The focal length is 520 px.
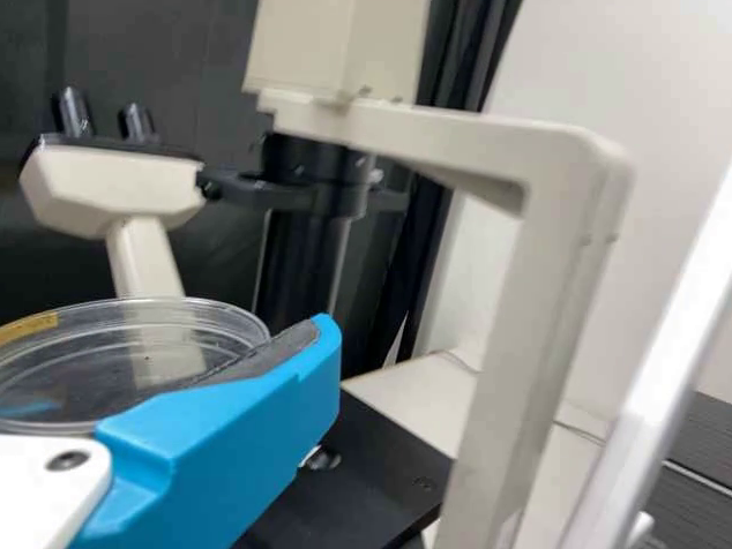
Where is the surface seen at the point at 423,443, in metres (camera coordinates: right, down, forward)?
(0.039, 0.116, 0.358)

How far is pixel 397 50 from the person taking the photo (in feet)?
0.867

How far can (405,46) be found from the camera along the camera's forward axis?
0.268 m

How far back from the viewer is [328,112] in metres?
0.251

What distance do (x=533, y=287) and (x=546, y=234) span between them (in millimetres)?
20

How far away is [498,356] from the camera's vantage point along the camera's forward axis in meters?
0.205

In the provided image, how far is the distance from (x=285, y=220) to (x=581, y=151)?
0.518 feet

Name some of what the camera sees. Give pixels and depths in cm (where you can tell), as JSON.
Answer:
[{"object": "clear petri dish", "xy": [106, 355]}, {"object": "microscope", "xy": [539, 262], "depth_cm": 19.0}]

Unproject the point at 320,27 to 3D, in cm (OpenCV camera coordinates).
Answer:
(-2.2, -12.0, 25.4)

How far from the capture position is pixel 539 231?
0.619ft

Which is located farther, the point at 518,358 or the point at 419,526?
the point at 419,526

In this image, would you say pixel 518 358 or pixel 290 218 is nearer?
pixel 518 358

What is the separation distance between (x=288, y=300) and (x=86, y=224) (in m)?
0.207

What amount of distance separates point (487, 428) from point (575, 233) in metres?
0.086

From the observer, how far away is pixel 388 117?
8.94 inches

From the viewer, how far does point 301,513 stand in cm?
27.9

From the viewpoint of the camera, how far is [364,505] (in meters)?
0.293
